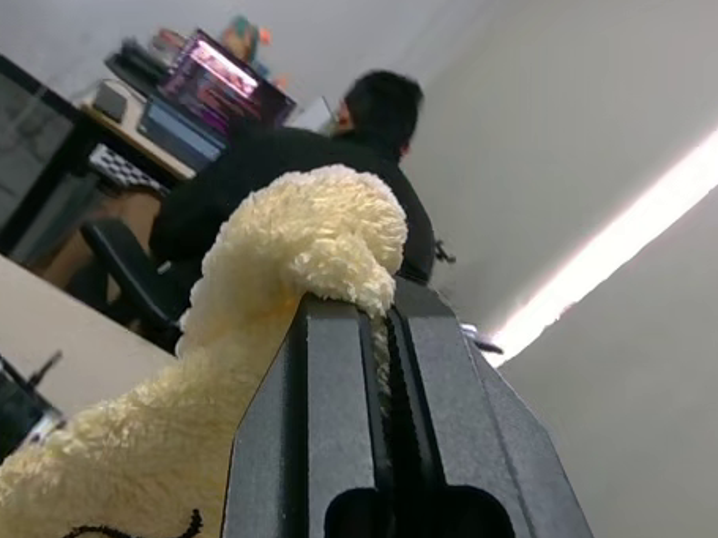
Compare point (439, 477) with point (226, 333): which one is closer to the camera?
Point (439, 477).
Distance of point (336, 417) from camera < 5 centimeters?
No.
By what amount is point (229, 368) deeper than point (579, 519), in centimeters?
5.2 centimeters.
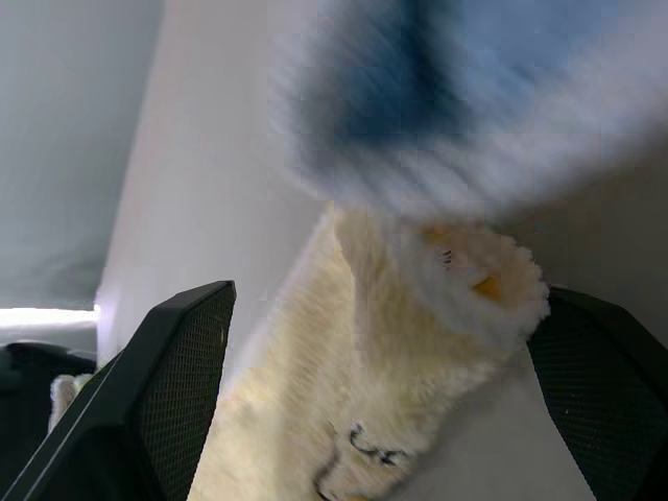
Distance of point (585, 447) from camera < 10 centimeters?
Yes.
